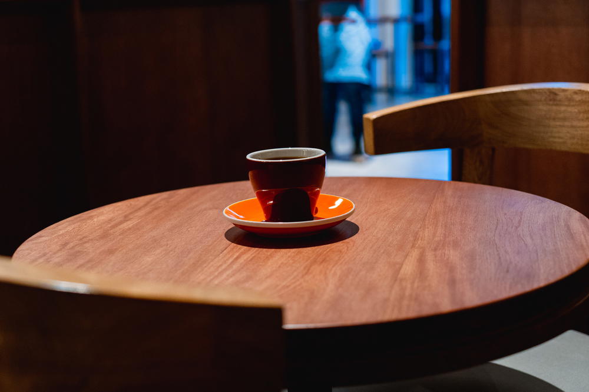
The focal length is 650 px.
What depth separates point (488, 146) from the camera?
1.44 m

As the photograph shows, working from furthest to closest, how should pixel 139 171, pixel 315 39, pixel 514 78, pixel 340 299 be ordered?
1. pixel 315 39
2. pixel 139 171
3. pixel 514 78
4. pixel 340 299

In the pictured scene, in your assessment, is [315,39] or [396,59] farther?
[396,59]

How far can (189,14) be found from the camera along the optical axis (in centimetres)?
274

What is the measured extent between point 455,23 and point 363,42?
10.5ft

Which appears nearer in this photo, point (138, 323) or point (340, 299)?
point (138, 323)

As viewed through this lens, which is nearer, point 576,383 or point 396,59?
point 576,383

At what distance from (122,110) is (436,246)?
7.10 ft

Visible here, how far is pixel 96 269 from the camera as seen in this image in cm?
72

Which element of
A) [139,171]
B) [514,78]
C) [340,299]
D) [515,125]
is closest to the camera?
[340,299]

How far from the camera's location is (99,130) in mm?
2660

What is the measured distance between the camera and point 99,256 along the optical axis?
2.52 ft

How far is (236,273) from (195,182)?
2.21 m

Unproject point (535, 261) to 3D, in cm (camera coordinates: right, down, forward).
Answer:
(25, 7, 68)

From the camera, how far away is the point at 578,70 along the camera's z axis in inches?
75.6

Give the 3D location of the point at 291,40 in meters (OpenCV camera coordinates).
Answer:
(-0.01, -0.67, 2.78)

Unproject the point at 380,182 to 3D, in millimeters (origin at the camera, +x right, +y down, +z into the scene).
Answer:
(151, -23, 1138)

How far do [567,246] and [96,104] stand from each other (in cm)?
225

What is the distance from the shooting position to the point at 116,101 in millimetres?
2666

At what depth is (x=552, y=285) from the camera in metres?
0.61

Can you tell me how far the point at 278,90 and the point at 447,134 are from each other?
1549 mm

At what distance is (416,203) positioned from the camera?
3.18 feet

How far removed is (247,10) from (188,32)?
0.91 ft
